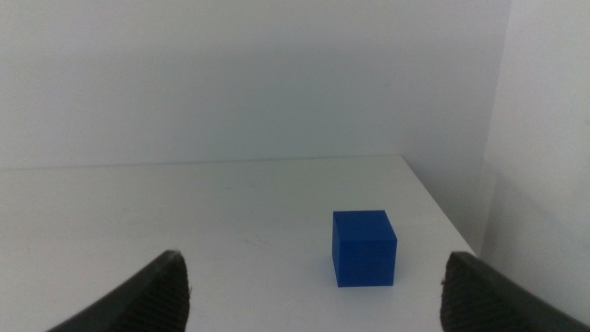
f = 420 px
> Find the depth of pixel (545,231). Answer in mm. No need to be exact.
Around 533 mm.
> Measure the straight-line distance from pixel (120,28) to pixel (108,95). Answer in mm. No need to be exact.
Around 98 mm.
> Need depth of pixel (210,291) from the camera. Answer in mm. No need to be exact.
Around 382 mm.
> the camera and pixel (582,55) less than 1000 mm apart?
Yes.
> is pixel (120,28) behind pixel (119,224) depth-wise
Yes.
> camera to pixel (12,128) distance pls
Answer in mm. No need to be exact.
Around 625 mm.
> What is the distance between the camera and pixel (108,95)? Answer in mm. No need to be exact.
Around 614 mm.
